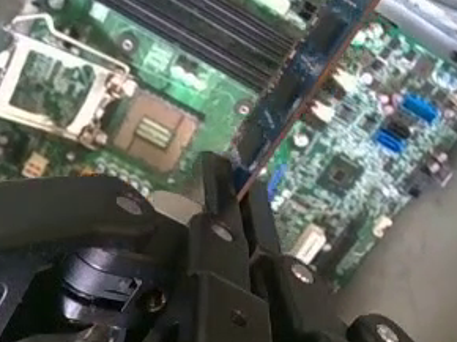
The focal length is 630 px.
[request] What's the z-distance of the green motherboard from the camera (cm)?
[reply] 34.4
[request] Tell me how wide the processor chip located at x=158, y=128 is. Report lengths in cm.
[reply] 4.0
